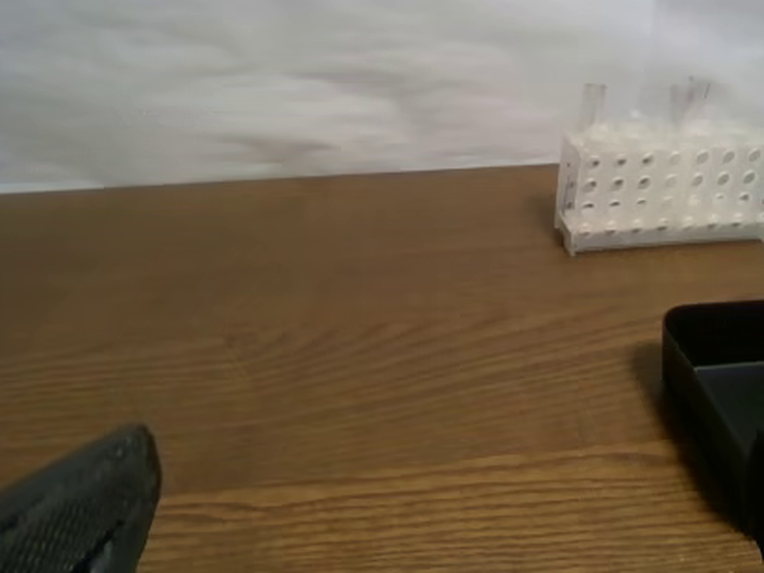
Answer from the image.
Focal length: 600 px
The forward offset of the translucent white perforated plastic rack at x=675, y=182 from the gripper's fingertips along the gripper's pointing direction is 37.4 cm.
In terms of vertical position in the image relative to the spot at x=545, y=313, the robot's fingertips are further down.
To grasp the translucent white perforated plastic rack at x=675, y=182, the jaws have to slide right.
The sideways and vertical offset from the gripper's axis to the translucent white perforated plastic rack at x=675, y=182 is 16.7 cm right and 9.2 cm down.
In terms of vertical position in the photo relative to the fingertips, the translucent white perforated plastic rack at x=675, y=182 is further up.
